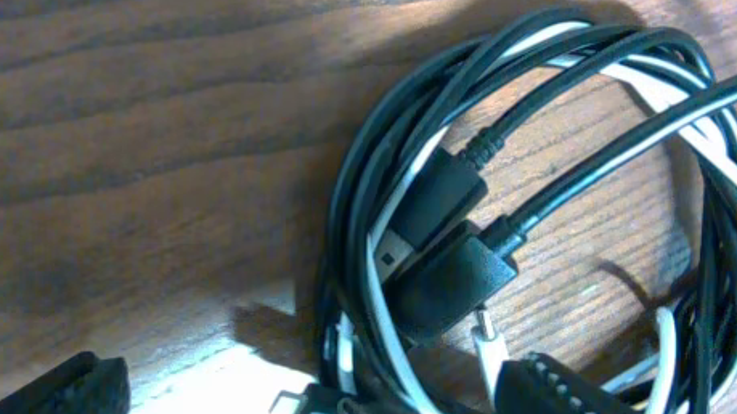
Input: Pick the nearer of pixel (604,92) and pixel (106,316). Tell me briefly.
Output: That would be pixel (106,316).
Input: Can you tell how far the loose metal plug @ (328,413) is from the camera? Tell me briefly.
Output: 10.6 centimeters or so.
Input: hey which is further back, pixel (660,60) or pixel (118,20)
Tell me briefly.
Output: Pixel (660,60) lies farther out.
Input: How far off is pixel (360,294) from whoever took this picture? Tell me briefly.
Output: Its depth is about 10.7 centimeters.
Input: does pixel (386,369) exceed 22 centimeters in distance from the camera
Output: No.
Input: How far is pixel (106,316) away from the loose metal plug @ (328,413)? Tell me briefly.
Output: They're about 5.0 centimeters apart.
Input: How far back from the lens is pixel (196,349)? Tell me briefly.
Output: Maybe 11.1 centimeters.
